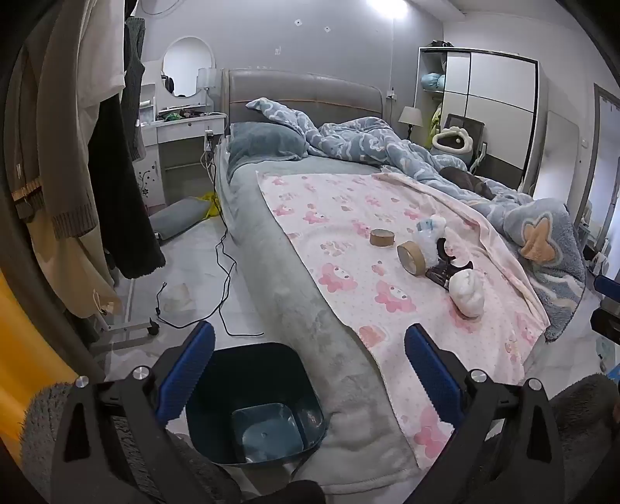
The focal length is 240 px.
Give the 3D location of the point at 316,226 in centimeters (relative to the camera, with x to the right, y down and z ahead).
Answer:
(1.8, -6.4, 49.1)

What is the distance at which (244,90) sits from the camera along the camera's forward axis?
1413mm

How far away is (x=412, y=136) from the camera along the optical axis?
233.0 centimetres

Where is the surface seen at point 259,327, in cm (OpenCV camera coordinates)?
(-16.8, 24.8, 79.8)

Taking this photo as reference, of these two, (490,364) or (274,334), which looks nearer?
(490,364)

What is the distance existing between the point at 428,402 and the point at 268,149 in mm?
1157

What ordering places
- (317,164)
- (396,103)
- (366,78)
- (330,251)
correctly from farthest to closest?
1. (396,103)
2. (366,78)
3. (317,164)
4. (330,251)

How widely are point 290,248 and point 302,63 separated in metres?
1.993

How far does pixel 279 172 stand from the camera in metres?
0.854

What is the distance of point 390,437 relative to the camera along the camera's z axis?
0.593ft

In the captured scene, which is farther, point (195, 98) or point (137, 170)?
point (195, 98)

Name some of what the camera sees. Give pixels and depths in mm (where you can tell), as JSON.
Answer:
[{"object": "pink patterned blanket", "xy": [349, 248], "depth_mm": 427}, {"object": "clear plastic bag", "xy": [428, 233]}, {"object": "white crumpled wad", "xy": [468, 293], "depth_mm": 268}, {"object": "grey cushion", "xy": [178, 221], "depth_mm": 1271}, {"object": "dark blue bin", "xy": [256, 403], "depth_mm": 531}]

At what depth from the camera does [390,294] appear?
324 millimetres

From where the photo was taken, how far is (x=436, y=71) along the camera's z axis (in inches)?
74.52

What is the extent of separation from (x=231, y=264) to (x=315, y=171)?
570mm

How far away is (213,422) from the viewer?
39.7cm

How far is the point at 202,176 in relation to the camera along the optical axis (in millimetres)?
1697

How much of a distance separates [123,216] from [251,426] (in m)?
0.623
